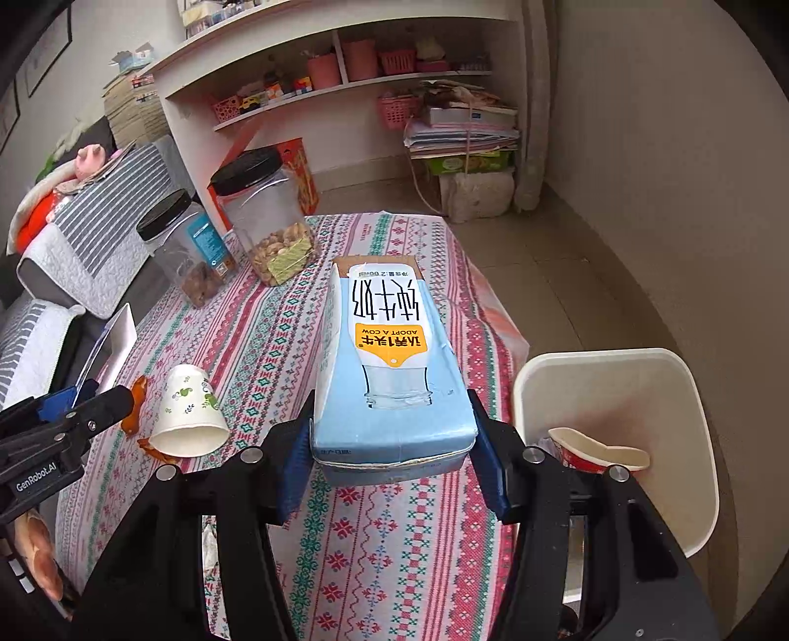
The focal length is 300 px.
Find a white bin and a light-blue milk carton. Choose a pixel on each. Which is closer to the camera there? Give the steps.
White bin: at (623, 397), depth: about 29.0 cm
Light-blue milk carton: at (393, 406), depth: about 9.8 cm
Comparison: 9.8 < 29.0
Closer: light-blue milk carton
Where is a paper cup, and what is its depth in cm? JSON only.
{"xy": [190, 426], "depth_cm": 21.7}
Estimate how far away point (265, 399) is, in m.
0.283
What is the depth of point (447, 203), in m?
0.888
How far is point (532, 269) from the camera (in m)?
0.723
